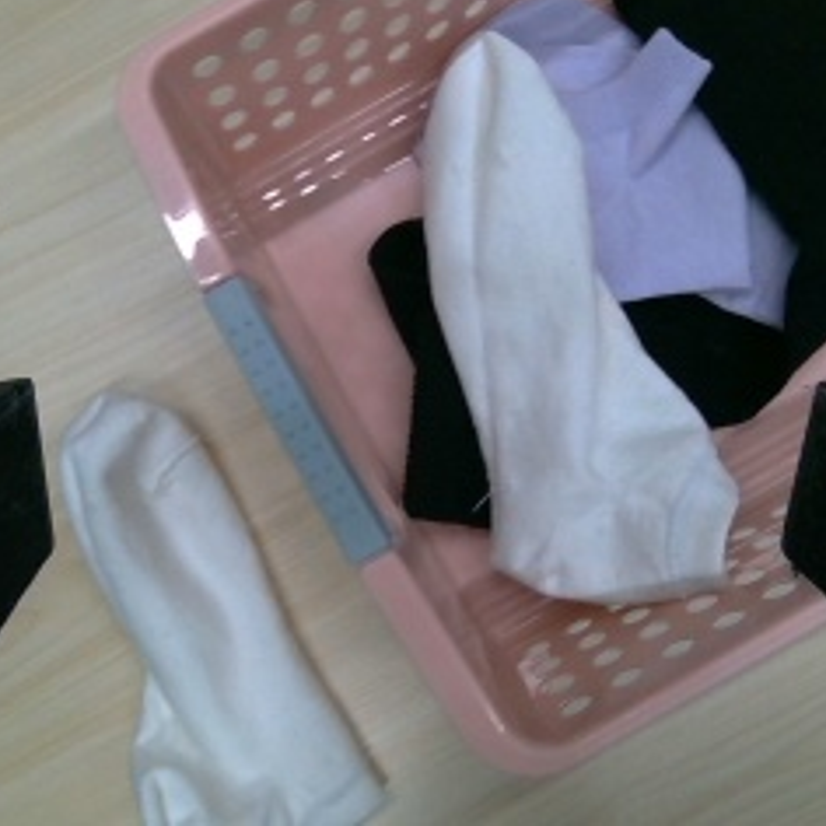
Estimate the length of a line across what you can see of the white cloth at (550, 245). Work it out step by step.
Physical span ≈ 17.8 cm
Edge pixels: (503, 40), (632, 599)
Span in pixels = √((632 - 503)² + (599 - 40)²) = 574 px
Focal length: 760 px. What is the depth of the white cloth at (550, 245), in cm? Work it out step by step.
Depth = focal length · physical span / span in pixels = 760 · 17.8 / 574 = 23.6 cm
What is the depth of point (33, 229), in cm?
28.5
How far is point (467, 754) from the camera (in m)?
0.266
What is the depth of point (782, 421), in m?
0.264
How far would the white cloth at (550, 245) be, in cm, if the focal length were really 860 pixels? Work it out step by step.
Depth = focal length · physical span / span in pixels = 860 · 17.8 / 574 = 26.7 cm
